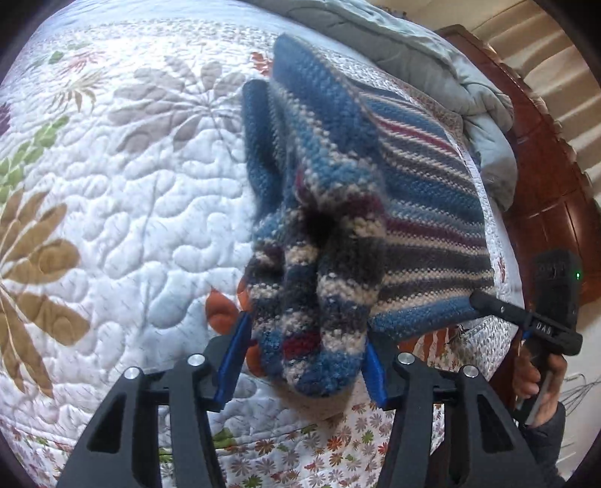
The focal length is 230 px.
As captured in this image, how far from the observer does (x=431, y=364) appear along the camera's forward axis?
21.3 centimetres

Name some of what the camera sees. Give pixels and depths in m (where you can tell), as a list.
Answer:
- grey duvet (432, 64)
- floral quilt (112, 210): 0.109 m

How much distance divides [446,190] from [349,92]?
0.137 metres

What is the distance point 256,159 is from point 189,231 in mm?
71

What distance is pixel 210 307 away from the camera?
126 mm

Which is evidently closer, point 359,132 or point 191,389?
point 191,389

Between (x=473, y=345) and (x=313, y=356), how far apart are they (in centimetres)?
34.6

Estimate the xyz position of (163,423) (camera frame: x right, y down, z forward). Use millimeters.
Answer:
(-78, 97, 88)

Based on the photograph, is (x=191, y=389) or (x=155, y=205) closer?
(x=191, y=389)

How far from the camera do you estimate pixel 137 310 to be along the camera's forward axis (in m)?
0.104

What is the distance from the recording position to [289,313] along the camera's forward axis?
0.097m

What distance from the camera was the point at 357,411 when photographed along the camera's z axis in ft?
0.496

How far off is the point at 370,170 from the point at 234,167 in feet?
0.387

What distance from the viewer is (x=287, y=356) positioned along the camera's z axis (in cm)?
9.5

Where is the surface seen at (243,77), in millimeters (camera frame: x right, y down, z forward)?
(-68, -214, 210)

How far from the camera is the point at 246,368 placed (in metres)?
0.125

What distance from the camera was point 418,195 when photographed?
0.161m

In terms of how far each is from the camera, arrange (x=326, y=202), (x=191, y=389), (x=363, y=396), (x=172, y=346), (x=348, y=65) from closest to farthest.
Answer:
(x=191, y=389)
(x=326, y=202)
(x=172, y=346)
(x=363, y=396)
(x=348, y=65)
